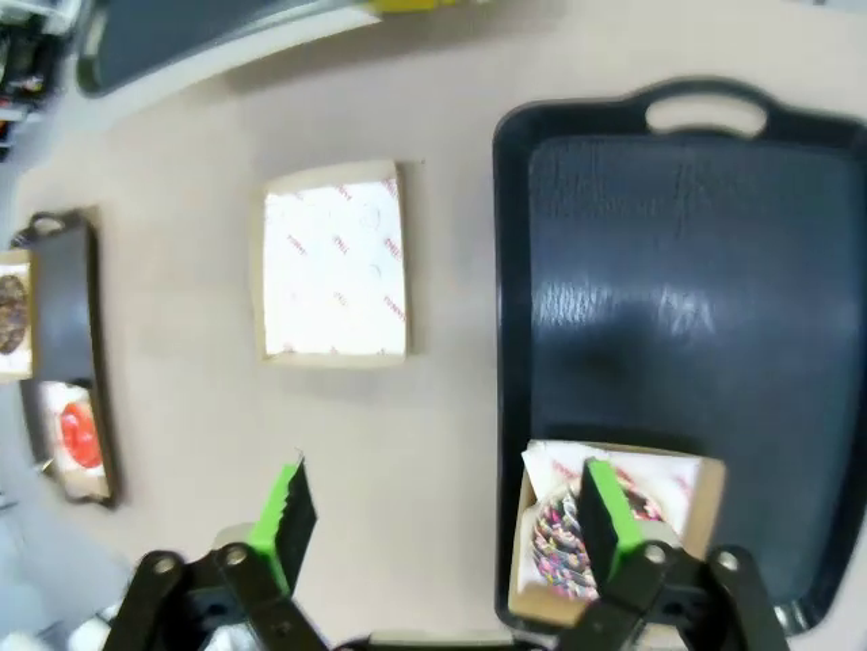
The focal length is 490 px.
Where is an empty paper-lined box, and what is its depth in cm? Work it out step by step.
Position in the image: (335, 265)
Opposite edges: (322, 166), (335, 367)
Apparent span = sqrt((335 - 322)^2 + (367 - 166)^2) = 201 px
Real span: about 16.3 cm
Depth = focal length * real span / apparent span = 490 * 16.3 / 201 = 39.7 cm
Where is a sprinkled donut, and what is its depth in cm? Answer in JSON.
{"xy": [557, 539], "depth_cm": 30.6}
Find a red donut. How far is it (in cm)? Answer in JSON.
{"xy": [76, 434], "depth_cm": 50.9}
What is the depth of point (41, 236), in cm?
54.6
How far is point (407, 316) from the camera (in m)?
0.366
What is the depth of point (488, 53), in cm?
31.6
